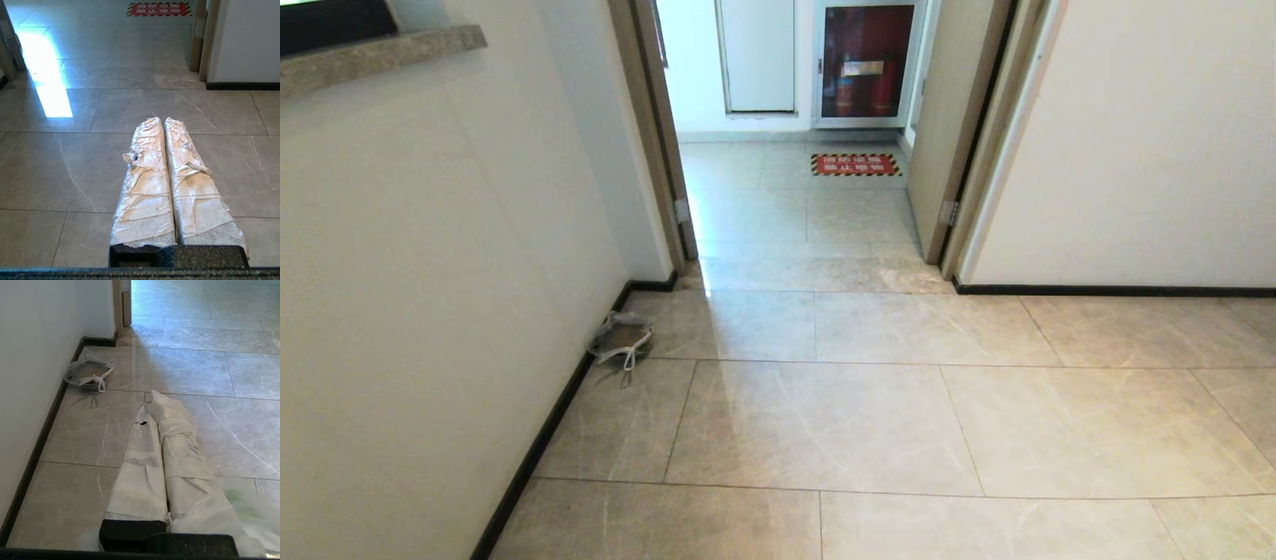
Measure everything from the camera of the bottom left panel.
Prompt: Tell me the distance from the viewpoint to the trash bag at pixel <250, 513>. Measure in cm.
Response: 80.3cm.

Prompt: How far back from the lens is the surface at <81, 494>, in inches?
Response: 32.8in.

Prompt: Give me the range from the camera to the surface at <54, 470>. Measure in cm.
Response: 89.1cm.

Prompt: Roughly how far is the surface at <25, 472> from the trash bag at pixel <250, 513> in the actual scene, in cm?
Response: 73.8cm.

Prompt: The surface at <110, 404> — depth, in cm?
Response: 111.8cm.

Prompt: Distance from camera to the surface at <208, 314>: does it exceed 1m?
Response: Yes.

